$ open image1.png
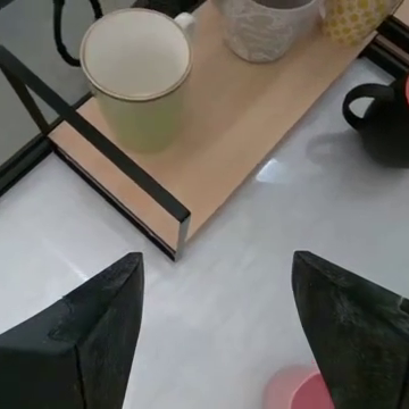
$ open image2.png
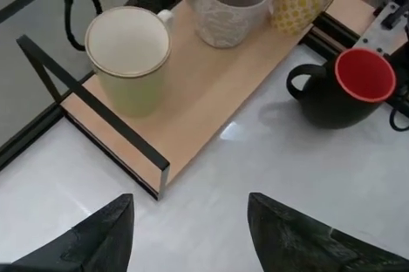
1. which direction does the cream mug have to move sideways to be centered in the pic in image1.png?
Right
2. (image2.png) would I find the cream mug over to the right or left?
Left
